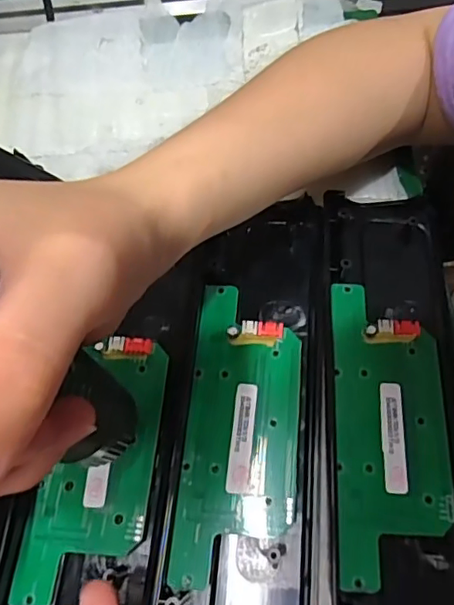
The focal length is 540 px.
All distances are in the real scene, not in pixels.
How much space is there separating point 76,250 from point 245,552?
197mm

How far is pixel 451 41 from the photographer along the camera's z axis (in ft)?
0.831

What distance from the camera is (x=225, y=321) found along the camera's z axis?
0.293 m

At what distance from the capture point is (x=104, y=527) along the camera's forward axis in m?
0.269

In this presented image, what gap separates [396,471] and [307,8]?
32.6 cm

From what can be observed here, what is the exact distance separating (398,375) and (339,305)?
0.046m

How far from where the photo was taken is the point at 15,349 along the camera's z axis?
3.96 inches

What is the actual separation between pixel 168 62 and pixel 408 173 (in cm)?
19.1

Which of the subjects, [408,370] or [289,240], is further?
[289,240]

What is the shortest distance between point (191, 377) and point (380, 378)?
9.6cm

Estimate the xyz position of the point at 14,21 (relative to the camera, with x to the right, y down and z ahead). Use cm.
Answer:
(-17.1, -22.6, 41.2)

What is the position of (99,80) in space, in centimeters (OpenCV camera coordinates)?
(-9.2, -16.1, 37.4)

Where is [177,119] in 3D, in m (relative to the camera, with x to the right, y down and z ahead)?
(-0.034, -0.126, 0.355)

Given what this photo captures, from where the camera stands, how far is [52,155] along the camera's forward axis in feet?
1.158

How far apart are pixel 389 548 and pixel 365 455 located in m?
0.038

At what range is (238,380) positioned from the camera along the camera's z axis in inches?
11.19

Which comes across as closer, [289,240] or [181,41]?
[289,240]

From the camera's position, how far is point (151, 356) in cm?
29.2

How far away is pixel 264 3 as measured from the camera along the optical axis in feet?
1.266

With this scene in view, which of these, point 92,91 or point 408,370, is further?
point 92,91

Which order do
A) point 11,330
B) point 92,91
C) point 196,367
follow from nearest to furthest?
point 11,330 < point 196,367 < point 92,91

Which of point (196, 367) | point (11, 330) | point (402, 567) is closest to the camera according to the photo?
point (11, 330)

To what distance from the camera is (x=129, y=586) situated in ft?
0.894
